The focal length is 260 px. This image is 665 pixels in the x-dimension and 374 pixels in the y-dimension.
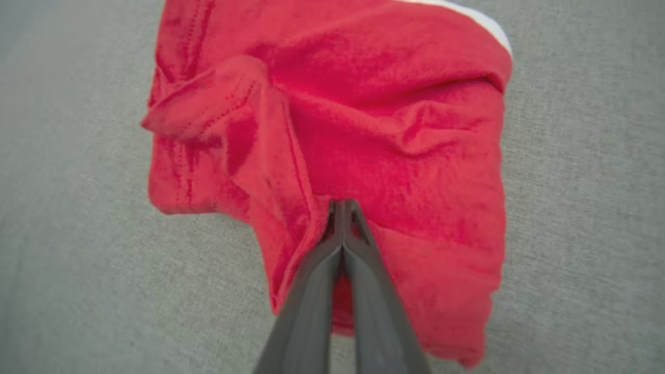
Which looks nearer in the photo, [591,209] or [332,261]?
[332,261]

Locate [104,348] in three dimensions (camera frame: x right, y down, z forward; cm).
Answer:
(-14.4, 10.3, 15.4)

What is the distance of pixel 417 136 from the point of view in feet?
0.376

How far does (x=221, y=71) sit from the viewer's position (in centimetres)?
10.5

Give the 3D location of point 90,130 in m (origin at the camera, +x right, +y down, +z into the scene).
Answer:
(-0.206, -0.047, 0.210)

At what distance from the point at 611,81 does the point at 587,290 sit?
0.370 ft

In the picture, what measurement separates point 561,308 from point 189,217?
19.8 cm

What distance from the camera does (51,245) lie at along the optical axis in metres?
0.187

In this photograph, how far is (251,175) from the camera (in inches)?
4.12

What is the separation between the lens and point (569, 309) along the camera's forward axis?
105 millimetres

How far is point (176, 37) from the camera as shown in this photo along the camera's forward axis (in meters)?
0.116

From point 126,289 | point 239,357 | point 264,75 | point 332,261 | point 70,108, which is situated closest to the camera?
point 332,261

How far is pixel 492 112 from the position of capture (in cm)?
11.1

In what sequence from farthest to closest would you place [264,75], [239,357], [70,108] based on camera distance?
1. [70,108]
2. [239,357]
3. [264,75]

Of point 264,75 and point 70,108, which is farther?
point 70,108

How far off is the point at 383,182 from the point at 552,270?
8.5cm

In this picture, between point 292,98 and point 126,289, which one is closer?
point 292,98

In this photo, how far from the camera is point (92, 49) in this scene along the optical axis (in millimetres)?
252

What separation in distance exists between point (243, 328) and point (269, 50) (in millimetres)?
138

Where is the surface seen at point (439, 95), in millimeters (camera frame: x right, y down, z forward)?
(48, -40, 115)

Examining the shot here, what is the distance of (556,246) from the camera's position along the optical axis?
0.371 ft

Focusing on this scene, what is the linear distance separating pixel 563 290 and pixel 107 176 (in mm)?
287

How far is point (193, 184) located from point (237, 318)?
0.075 m
